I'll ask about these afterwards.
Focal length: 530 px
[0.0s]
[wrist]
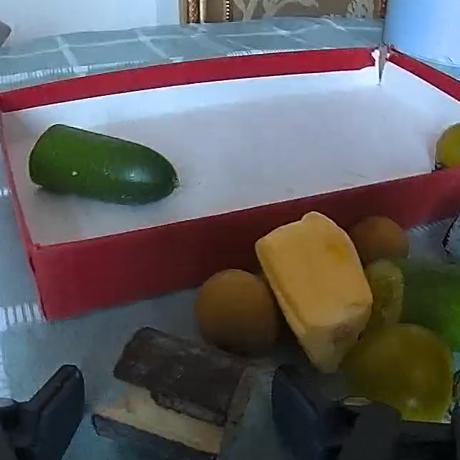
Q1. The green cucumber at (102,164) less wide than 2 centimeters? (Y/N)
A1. N

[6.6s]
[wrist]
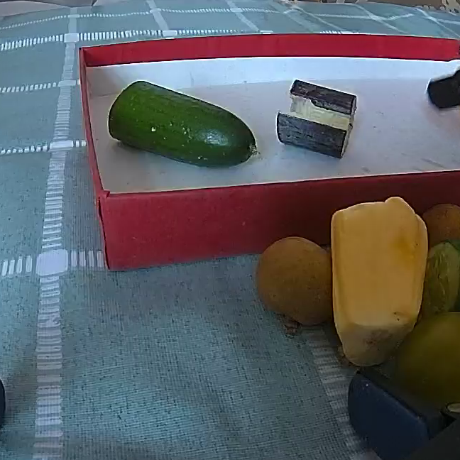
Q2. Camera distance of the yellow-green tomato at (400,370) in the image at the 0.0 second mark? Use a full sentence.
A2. The camera is 14.0 centimeters from the yellow-green tomato at (400,370) in the image at the 0.0 second mark.

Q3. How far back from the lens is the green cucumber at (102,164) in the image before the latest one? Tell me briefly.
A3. Its depth is about 24.2 centimeters.

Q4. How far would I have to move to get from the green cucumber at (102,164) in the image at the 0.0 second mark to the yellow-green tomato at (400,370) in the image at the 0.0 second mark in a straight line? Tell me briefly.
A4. The distance is about 16.0 centimeters.

